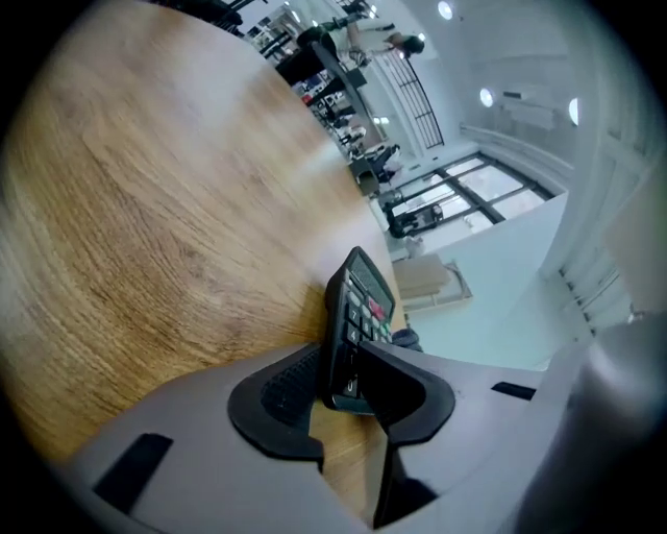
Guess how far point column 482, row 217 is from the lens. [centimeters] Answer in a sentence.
The distance from the camera to point column 482, row 217 is 273.6 cm.
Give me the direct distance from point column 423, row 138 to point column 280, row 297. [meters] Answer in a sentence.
Point column 280, row 297 lies at a distance from point column 423, row 138 of about 7.133 m.
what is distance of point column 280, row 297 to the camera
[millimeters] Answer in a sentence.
In this image, the depth of point column 280, row 297 is roughly 100 mm.
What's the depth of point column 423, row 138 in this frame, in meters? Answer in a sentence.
The range from the camera to point column 423, row 138 is 4.439 m.
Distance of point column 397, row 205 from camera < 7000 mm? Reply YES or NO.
YES.
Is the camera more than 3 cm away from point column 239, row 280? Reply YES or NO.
YES.
